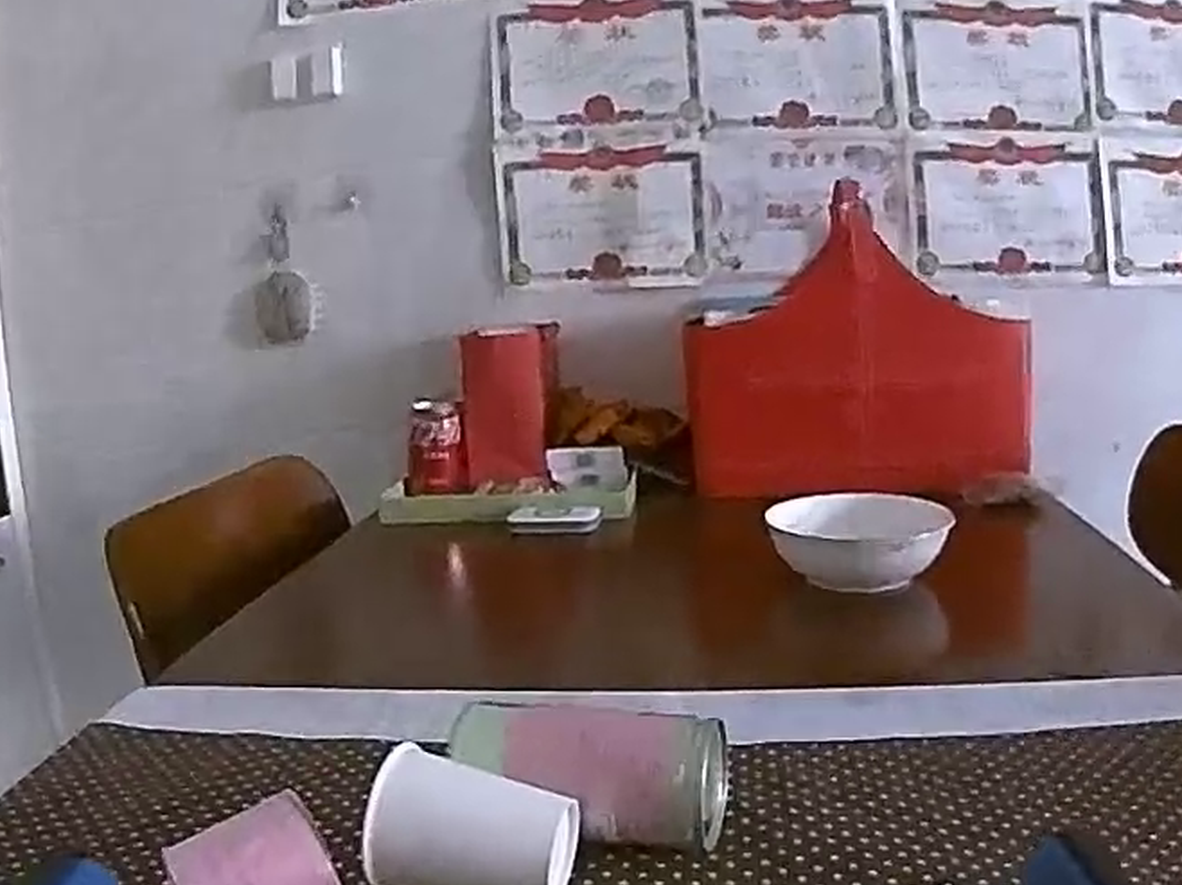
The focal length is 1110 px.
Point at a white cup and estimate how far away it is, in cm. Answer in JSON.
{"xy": [458, 832], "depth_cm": 49.7}
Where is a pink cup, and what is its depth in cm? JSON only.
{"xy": [259, 880], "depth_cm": 46.1}
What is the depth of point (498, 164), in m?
1.46
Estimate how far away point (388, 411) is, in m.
1.57
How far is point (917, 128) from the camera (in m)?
1.37
